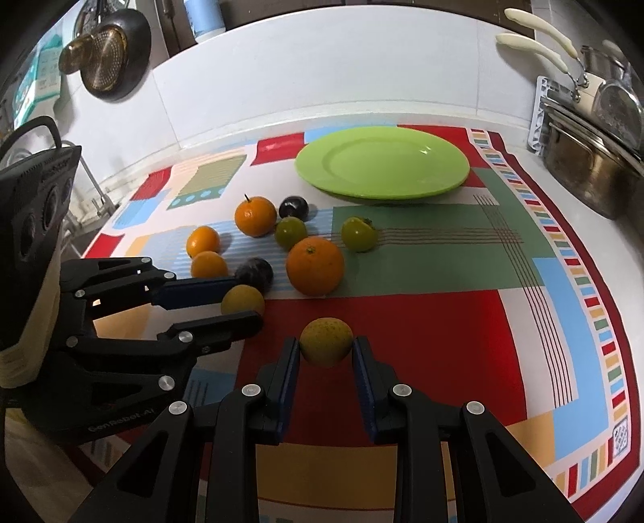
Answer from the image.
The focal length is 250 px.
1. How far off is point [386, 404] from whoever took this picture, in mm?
71 mm.
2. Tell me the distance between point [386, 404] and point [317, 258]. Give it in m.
Best guess: 0.105 m.
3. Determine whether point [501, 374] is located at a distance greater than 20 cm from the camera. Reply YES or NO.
NO
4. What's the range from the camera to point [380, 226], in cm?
Roughly 21.7 cm from the viewpoint.
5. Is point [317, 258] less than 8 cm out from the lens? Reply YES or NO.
NO
